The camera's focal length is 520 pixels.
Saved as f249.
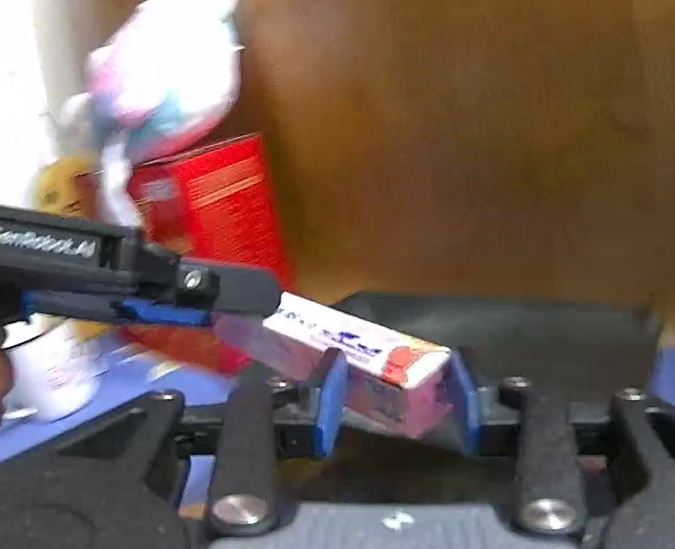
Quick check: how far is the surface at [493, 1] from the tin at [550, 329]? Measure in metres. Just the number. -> 0.216
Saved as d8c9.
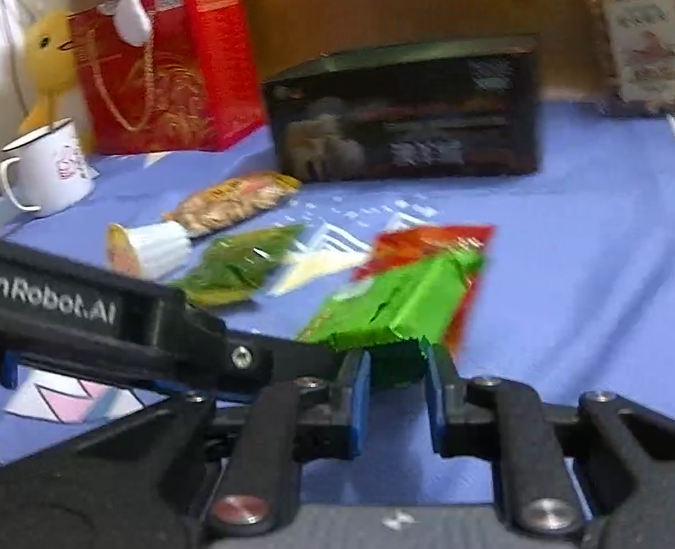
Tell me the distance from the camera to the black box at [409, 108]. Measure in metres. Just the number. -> 0.326
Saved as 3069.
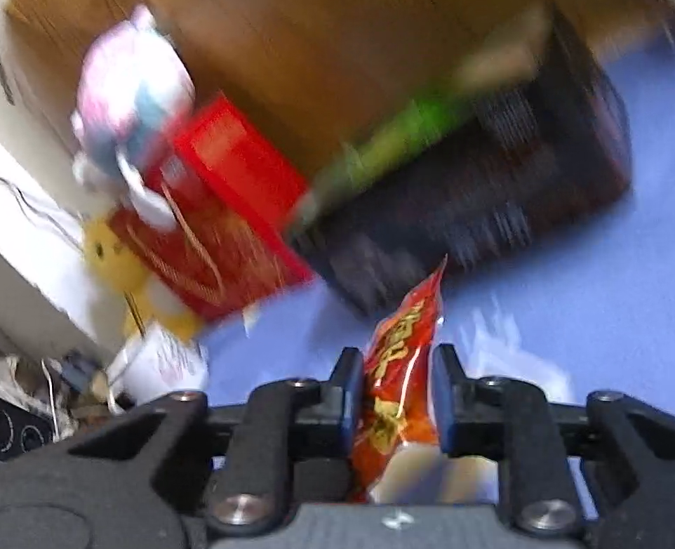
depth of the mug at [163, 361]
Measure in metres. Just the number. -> 0.505
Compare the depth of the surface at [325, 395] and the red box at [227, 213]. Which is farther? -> red box at [227, 213]
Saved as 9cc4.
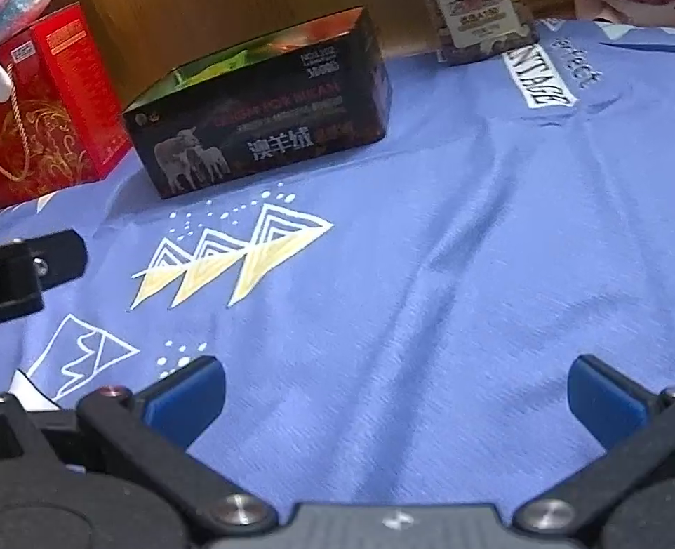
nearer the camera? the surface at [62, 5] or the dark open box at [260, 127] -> dark open box at [260, 127]
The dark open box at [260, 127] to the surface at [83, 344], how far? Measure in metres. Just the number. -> 0.194
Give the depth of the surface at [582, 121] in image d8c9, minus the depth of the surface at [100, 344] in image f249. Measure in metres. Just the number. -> -0.161
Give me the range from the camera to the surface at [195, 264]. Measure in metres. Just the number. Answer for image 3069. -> 0.559
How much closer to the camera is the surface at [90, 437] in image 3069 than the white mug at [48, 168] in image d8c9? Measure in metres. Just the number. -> 0.390
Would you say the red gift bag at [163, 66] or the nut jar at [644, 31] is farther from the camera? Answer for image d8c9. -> red gift bag
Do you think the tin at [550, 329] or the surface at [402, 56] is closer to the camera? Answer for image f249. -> tin at [550, 329]
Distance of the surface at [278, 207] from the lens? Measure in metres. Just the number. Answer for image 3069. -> 0.509
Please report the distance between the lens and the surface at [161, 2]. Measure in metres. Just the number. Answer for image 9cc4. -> 0.511
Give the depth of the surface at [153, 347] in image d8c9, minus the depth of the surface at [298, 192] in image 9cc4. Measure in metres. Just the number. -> -0.230
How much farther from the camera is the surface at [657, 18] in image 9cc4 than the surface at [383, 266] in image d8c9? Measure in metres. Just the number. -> 0.092
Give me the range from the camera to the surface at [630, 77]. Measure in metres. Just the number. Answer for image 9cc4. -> 0.296
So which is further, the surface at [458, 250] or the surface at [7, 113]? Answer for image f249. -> surface at [7, 113]
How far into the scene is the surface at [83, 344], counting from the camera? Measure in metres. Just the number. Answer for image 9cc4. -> 0.298
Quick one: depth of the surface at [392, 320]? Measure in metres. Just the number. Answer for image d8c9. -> 0.150
